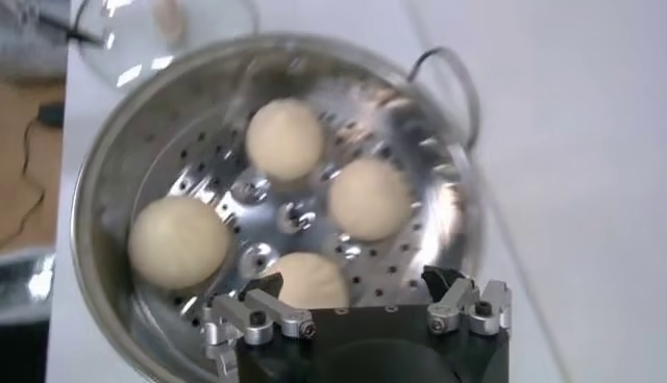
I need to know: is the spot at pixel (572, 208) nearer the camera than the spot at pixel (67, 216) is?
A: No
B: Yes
A: No
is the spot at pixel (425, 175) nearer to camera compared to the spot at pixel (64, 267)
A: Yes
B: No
A: Yes
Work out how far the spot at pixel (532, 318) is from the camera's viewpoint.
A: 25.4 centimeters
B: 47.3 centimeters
B: 47.3 centimeters
